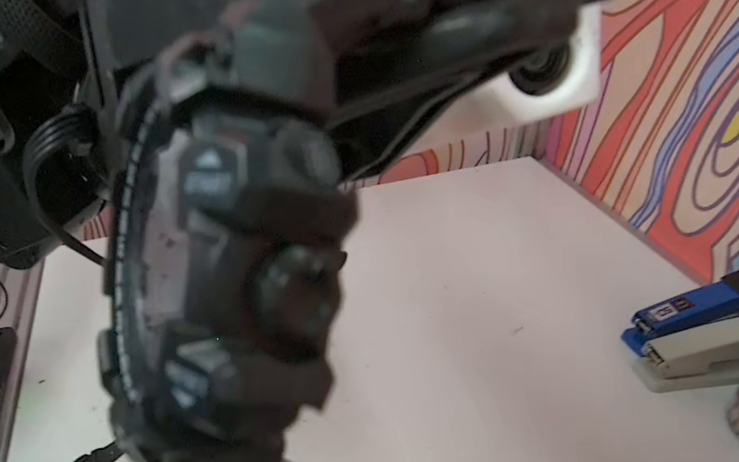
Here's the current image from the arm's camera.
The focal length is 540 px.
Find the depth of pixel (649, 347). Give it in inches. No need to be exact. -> Pixel (649, 347) appears at a camera distance of 21 in.
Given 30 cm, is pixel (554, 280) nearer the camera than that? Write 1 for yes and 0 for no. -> 0
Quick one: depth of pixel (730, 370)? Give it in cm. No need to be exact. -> The distance between the lens and pixel (730, 370) is 53 cm.
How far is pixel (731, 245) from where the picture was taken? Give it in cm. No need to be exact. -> Pixel (731, 245) lies at roughly 65 cm from the camera.
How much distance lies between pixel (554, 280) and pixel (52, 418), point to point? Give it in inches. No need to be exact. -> Going straight from pixel (554, 280) to pixel (52, 418) covers 21 in.
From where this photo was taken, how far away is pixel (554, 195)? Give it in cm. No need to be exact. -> Pixel (554, 195) lies at roughly 80 cm from the camera.
